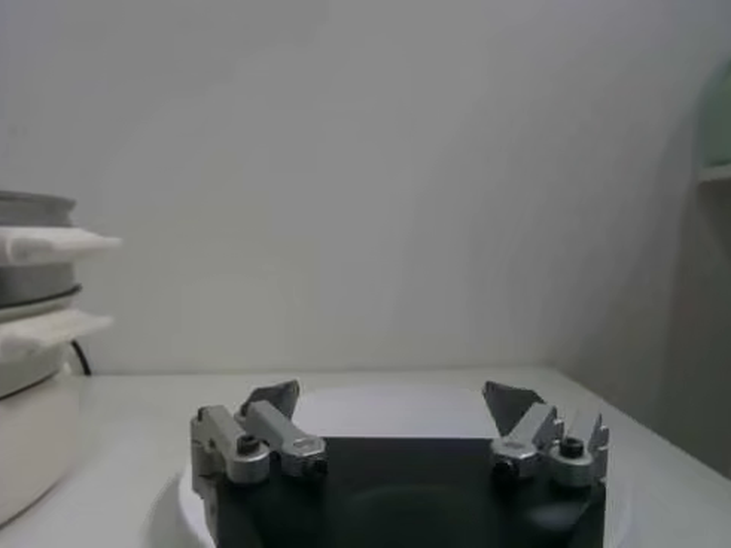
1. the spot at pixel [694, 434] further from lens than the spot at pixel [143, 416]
Yes.
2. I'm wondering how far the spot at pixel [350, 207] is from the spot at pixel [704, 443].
About 27.3 in.
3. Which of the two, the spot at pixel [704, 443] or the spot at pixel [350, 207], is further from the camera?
The spot at pixel [704, 443].
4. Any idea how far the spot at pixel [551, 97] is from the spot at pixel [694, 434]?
About 23.1 in.
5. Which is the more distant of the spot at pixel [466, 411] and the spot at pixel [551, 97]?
The spot at pixel [551, 97].
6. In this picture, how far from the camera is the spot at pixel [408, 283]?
About 27.7 in.
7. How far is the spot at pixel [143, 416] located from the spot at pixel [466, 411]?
About 13.6 in.
